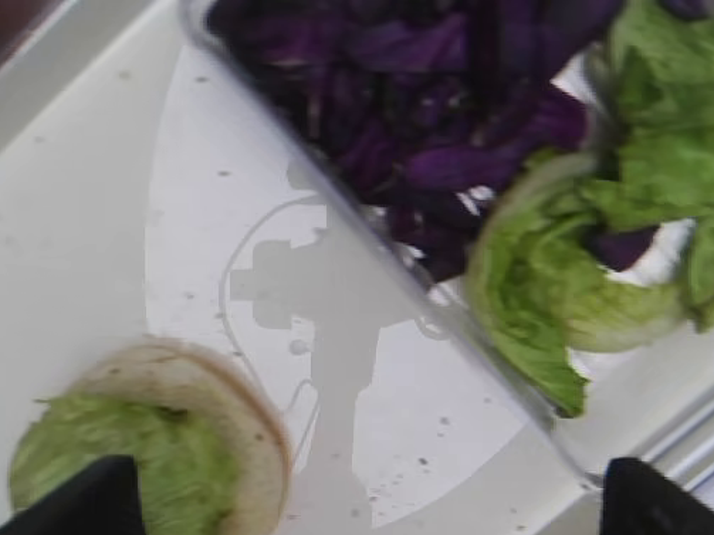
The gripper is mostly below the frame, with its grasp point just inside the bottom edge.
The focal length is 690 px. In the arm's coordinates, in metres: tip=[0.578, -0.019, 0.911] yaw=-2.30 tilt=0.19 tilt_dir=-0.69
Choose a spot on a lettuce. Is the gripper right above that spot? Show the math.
Lettuce: pixel (188, 469)
Spot straight below the gripper: (372, 341)
Offset right in the image ≈ -0.060 m
Offset up in the image ≈ -0.036 m
Image right, in the arm's axes = (cos(yaw), sin(yaw)) = (cos(-2.30), sin(-2.30)) = (-0.666, -0.746)
Image up, in the arm's axes = (-sin(yaw), cos(yaw)) = (0.746, -0.666)
Move = offset right · image right + offset up · image up = -0.060 · (-0.666, -0.746) + (-0.036) · (0.746, -0.666) = (0.013, 0.069) m
New position = tip + move = (0.578, -0.019) + (0.013, 0.069) = (0.591, 0.050) m
Distance to move = √(0.013² + 0.069²) = 0.070 m
Lined up (within 0.02 m)? 0.070 ≥ 0.02, so no
